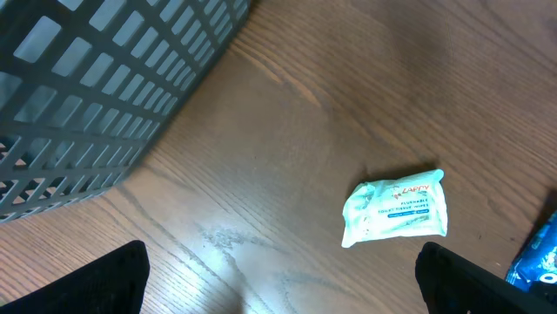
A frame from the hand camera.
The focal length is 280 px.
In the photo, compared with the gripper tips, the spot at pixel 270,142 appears higher.
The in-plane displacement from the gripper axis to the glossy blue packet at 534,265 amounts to 31.3 cm to the right and 19.8 cm down.
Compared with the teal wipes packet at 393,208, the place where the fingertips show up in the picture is lower.
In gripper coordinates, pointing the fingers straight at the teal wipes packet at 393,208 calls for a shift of 13.6 cm to the right and 13.0 cm down.
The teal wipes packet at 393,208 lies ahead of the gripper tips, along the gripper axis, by 20.6 cm.
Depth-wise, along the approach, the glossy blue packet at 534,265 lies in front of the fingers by 18.1 cm.
